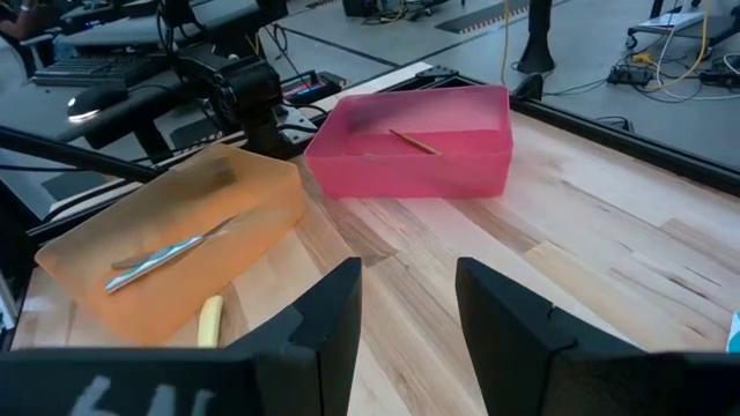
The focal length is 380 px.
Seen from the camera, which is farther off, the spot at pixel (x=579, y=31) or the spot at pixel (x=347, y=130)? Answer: The spot at pixel (x=579, y=31) sits farther back.
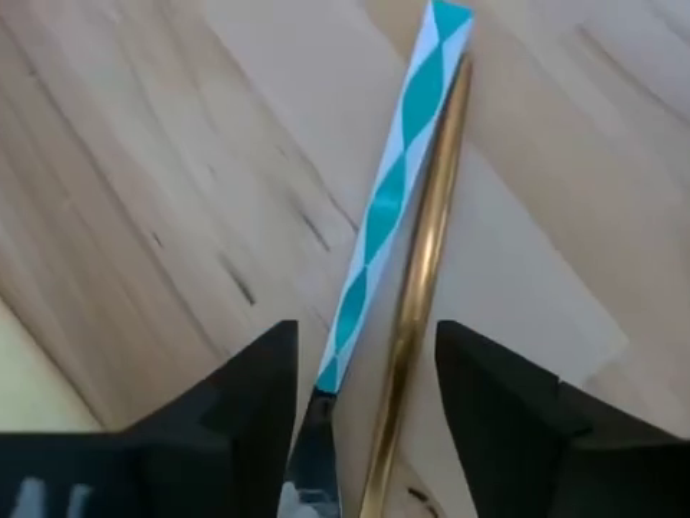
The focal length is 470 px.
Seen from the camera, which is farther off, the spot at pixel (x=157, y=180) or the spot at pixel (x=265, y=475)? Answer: The spot at pixel (x=157, y=180) sits farther back.
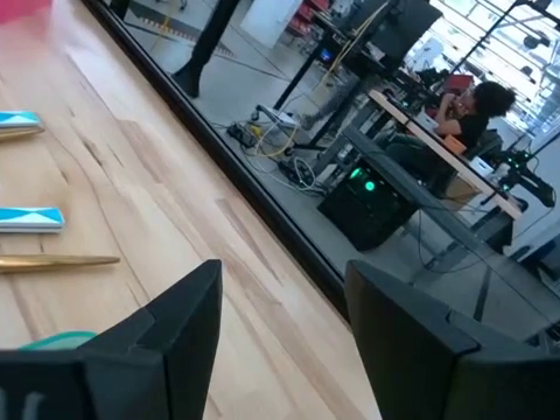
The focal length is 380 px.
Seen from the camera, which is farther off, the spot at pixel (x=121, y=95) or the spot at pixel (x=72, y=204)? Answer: The spot at pixel (x=121, y=95) sits farther back.
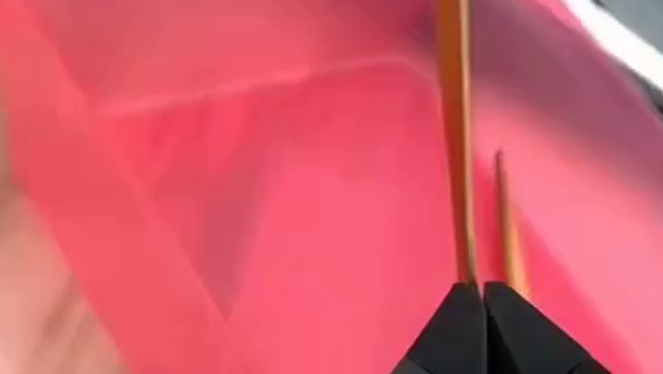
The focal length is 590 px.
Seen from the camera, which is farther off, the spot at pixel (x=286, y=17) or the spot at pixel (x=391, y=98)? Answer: The spot at pixel (x=391, y=98) sits farther back.
